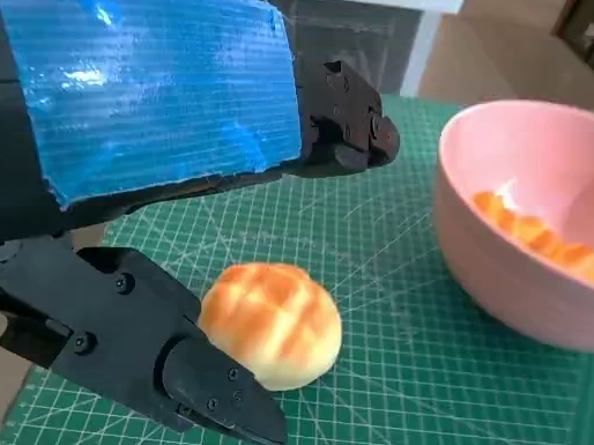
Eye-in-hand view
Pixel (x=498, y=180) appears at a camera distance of 34.6 cm.
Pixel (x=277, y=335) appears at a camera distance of 22.4 cm.
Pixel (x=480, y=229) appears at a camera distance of 23.0 cm.
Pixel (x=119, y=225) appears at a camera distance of 32.5 cm.
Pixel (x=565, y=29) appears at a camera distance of 280.9 cm.
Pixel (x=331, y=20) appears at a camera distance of 132.1 cm.
